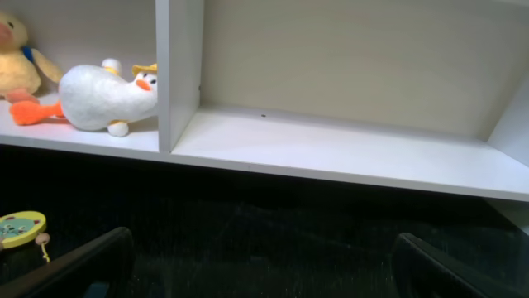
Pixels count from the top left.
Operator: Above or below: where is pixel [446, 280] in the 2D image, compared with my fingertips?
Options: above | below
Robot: below
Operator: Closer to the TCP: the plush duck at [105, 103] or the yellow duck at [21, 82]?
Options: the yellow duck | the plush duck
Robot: the plush duck
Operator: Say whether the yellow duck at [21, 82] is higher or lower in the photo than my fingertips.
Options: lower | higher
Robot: higher
